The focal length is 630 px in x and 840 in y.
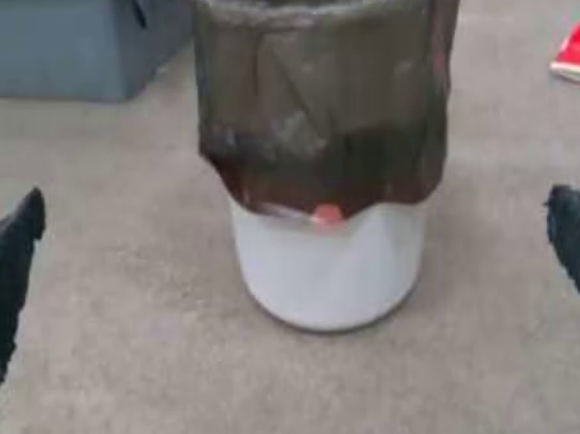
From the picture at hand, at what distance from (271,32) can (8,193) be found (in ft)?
1.93

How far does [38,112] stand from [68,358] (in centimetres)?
58.8

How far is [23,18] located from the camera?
3.492 feet

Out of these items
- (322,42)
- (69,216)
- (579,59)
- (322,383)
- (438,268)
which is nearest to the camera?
(322,42)

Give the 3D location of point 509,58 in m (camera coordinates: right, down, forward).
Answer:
(0.337, -0.185, 0.985)

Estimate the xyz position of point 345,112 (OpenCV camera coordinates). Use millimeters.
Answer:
(39, -57, 453)

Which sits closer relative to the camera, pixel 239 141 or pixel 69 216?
pixel 239 141

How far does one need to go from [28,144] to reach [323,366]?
25.15 inches

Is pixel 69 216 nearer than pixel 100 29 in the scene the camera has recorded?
Yes

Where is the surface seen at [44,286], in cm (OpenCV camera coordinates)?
(-27.4, 5.8, 67.2)

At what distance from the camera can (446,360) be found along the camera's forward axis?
0.55m

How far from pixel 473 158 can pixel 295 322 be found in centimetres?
31.7

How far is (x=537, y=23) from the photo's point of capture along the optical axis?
106.7 centimetres

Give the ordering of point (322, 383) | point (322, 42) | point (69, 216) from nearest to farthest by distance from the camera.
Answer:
1. point (322, 42)
2. point (322, 383)
3. point (69, 216)

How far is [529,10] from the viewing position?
1.12m

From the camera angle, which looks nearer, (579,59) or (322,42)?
(322,42)

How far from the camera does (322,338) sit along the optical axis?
575mm

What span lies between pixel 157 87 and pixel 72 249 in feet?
1.30

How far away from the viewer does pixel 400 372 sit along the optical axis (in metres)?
0.54

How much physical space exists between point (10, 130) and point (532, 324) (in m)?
0.84

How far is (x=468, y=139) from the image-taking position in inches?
32.03

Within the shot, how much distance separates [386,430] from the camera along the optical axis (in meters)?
0.50

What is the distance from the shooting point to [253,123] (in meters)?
0.46
